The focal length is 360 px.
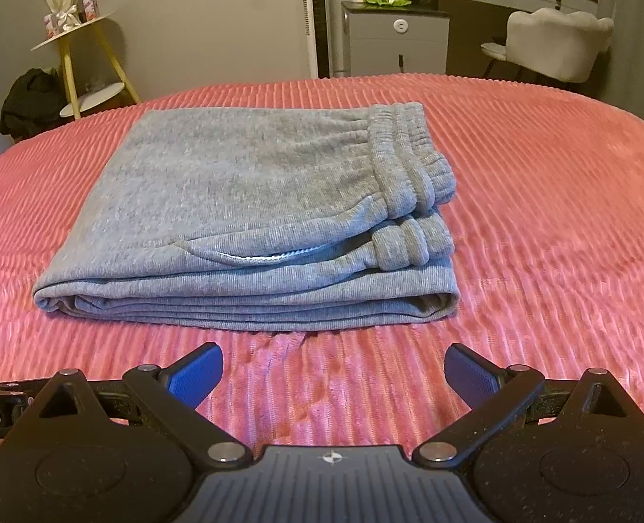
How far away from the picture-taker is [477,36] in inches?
46.31

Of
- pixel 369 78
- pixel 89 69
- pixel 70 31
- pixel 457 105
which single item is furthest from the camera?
pixel 89 69

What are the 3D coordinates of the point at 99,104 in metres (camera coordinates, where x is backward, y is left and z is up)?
(-1.350, 1.061, 0.745)

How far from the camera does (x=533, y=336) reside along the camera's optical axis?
0.707 ft

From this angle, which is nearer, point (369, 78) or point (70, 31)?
point (369, 78)

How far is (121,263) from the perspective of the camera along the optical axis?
0.215 meters

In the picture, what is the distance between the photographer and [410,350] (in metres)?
0.223

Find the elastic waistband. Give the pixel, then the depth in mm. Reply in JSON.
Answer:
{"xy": [413, 163], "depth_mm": 232}

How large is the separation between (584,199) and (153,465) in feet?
1.401

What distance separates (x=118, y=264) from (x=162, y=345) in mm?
63

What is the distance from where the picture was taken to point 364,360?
0.729ft

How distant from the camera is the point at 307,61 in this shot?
1.596 m

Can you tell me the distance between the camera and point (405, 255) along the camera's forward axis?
222 millimetres

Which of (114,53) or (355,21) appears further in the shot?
(114,53)

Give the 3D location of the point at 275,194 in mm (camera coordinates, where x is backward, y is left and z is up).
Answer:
(-268, 35, 51)

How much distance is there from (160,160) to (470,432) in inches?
13.31

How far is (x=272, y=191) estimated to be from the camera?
0.269 meters

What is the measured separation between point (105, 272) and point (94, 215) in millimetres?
85

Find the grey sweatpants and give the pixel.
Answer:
(252, 221)
